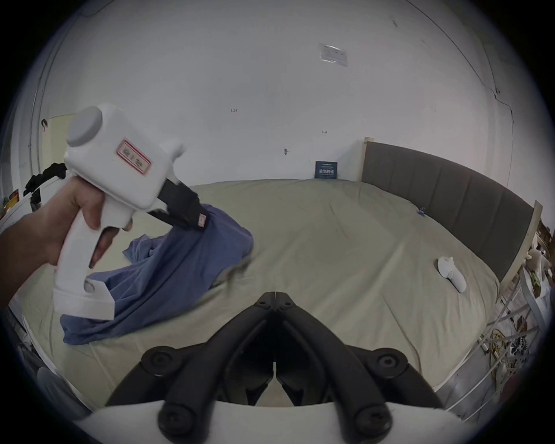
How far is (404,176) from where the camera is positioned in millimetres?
682

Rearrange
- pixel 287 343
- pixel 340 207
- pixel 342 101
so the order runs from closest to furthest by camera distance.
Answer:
1. pixel 287 343
2. pixel 340 207
3. pixel 342 101

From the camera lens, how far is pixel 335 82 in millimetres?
825

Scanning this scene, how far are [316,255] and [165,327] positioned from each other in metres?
0.362

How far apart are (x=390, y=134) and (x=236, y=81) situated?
1.245 m

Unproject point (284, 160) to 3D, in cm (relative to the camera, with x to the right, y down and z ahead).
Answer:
(4.3, -42.0, 106.2)

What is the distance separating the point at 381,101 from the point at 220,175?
138.7 centimetres

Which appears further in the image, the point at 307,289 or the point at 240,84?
the point at 240,84

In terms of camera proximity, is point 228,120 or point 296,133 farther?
point 296,133

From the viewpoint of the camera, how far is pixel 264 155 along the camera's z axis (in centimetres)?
102.6

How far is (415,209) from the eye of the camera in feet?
1.910

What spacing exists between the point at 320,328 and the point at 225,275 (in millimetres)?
300

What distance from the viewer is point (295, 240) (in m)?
0.443

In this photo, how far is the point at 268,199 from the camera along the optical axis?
70.6 centimetres

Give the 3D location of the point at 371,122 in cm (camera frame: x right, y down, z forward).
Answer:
(73.0, -77.2, 98.6)

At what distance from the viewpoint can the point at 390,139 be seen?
3.491 ft

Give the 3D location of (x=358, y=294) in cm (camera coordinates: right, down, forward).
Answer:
(16.4, 14.7, 28.6)

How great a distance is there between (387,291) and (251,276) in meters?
0.298

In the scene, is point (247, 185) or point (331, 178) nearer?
point (247, 185)

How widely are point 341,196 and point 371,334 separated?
2.141ft

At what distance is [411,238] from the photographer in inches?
16.99

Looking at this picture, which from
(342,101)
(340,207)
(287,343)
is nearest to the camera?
(287,343)

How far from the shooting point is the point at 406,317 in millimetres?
221
